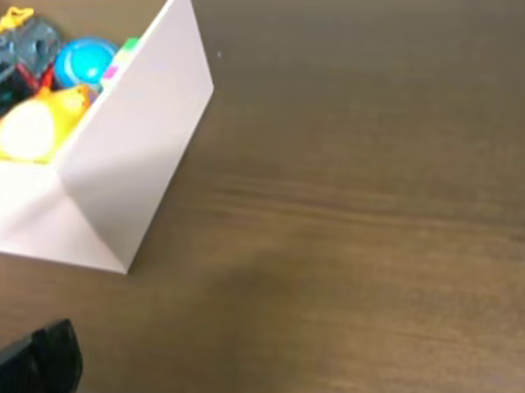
> How far must you still advance to be level with the box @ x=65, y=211? Answer in cm. Just the number.
14.5
> The box left of the gripper? (yes/no)
Yes.
